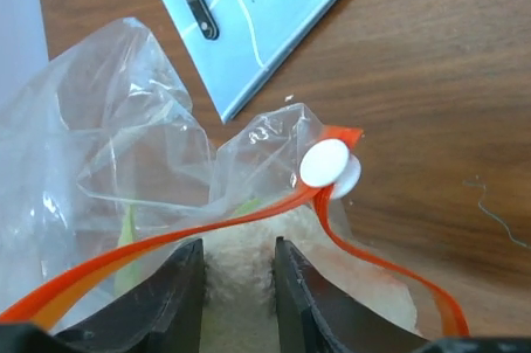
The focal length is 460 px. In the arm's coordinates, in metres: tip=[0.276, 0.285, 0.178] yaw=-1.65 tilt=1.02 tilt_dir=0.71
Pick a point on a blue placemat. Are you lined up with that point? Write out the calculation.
Blue placemat: at (264, 11)
Spot straight below the gripper: (317, 225)
Error right in the image ≈ -0.148 m
Error up in the image ≈ 0.104 m
Image right, in the arm's axes = (cos(yaw), sin(yaw)) = (cos(-1.65), sin(-1.65)) = (-0.079, -0.997)
Image up, in the arm's axes = (-sin(yaw), cos(yaw)) = (0.997, -0.079)
Move = error right * image right + error up * image up = -0.148 * (-0.079, -0.997) + 0.104 * (0.997, -0.079) = (0.115, 0.139) m
Goal = tip + move = (0.276, 0.285) + (0.115, 0.139) = (0.391, 0.424) m
Distance to move = sqrt(0.115^2 + 0.139^2) = 0.180 m
Lined up (within 0.02 m)? 0.180 >= 0.02, so no
